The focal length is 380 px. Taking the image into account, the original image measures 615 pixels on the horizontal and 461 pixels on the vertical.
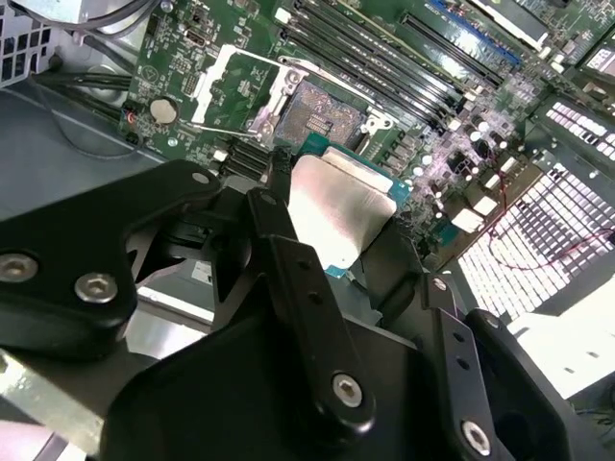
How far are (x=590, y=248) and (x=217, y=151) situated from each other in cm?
26.8

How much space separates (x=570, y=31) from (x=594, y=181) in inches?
4.23

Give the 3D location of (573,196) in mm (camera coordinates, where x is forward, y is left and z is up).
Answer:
(262, -185, 22)

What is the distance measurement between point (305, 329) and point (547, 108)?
310mm

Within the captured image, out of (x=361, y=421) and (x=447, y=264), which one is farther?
(x=447, y=264)

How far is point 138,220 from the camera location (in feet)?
0.258

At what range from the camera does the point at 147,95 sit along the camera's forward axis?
0.977 feet

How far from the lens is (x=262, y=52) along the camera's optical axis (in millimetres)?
278

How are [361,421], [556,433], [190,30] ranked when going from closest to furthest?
[361,421]
[556,433]
[190,30]

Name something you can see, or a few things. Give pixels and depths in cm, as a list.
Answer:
- cpu (336, 216): 14.9 cm
- bare socket (322, 109): 29.6 cm

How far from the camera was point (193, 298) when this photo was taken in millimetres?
225

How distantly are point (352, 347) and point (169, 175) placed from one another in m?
0.062

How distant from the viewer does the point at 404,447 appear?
6.5cm

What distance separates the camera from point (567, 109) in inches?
10.76

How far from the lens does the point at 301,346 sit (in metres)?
0.065

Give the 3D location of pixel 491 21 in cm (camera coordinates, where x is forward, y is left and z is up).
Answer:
(21.2, -10.4, 11.6)

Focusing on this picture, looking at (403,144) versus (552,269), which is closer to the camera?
(552,269)

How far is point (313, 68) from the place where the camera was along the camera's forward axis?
282 mm
